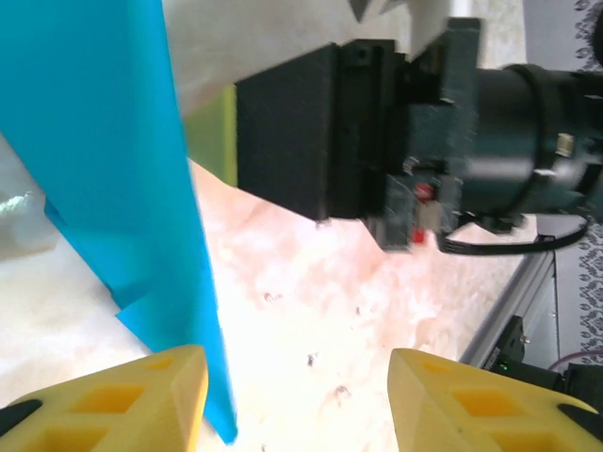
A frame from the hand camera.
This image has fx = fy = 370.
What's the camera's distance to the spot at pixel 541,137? About 4.5 in
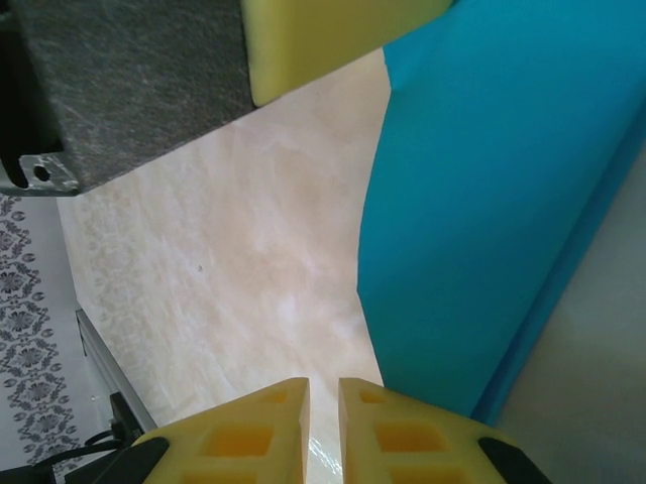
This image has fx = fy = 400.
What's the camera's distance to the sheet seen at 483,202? About 2.8 in
